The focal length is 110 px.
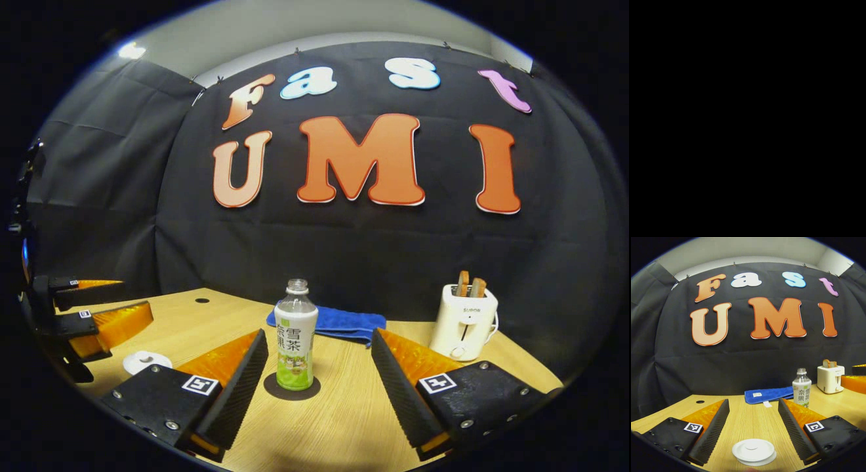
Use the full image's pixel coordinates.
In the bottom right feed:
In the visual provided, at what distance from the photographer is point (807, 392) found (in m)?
0.246

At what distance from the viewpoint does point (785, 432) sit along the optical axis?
228mm

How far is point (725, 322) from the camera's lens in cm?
62.8

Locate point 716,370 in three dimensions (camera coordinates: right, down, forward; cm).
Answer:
(-20.9, 11.2, 64.2)

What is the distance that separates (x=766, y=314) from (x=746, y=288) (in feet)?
0.928

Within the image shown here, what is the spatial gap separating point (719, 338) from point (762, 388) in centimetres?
45.6

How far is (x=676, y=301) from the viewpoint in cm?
59.6

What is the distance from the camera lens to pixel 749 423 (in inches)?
12.44

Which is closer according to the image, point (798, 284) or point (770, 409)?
point (770, 409)

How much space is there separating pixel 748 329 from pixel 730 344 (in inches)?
5.87

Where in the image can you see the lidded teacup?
(754, 451)

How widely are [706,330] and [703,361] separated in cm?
22.9

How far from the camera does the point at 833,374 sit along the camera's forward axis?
15.24 inches

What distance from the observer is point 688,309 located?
616mm

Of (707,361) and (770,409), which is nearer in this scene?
(770,409)

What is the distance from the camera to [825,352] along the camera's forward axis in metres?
0.552

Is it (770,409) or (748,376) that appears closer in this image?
(770,409)

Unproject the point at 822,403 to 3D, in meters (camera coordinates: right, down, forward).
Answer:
(0.339, 0.255, 0.339)
